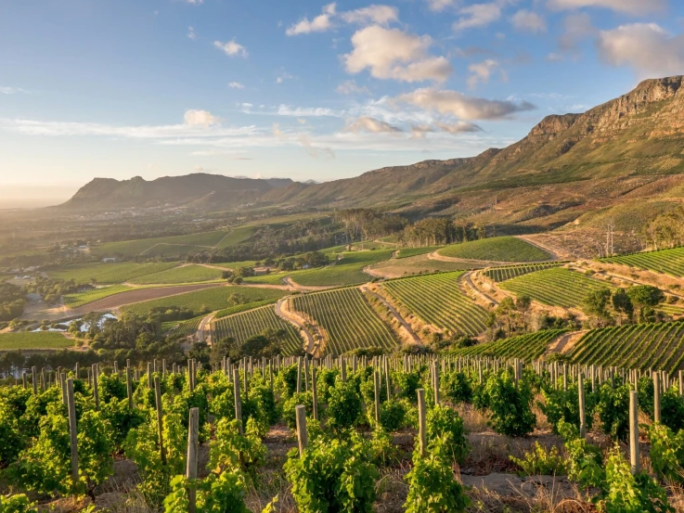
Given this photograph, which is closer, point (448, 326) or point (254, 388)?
point (254, 388)

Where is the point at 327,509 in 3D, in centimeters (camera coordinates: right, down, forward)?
(-18, 371, 660)

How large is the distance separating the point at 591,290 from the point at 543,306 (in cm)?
753

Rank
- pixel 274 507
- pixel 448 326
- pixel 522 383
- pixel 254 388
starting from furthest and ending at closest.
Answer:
pixel 448 326 → pixel 254 388 → pixel 522 383 → pixel 274 507

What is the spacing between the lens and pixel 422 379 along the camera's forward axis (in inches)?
1013

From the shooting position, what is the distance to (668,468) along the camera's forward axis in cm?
872

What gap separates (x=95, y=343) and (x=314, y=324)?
36.7 meters

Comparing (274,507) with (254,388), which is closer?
(274,507)

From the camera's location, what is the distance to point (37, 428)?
1635 centimetres

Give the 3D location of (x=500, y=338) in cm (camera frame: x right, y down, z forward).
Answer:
(2112, 1084, 5715)

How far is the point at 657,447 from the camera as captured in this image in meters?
8.66

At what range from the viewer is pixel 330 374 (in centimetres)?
2391

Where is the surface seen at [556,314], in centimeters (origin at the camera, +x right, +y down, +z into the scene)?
(3063, 838, 6075)

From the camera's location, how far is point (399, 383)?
21.8m

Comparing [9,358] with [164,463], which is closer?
[164,463]

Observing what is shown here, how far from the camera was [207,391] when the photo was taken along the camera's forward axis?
20.1 metres

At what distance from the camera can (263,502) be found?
8.73m

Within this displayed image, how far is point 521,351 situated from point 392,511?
41312mm

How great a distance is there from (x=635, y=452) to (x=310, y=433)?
7157mm

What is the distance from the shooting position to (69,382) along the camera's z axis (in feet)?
32.7

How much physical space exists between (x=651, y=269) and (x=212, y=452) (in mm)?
73958

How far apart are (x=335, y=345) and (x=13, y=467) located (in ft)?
198

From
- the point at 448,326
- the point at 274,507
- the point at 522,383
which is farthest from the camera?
the point at 448,326
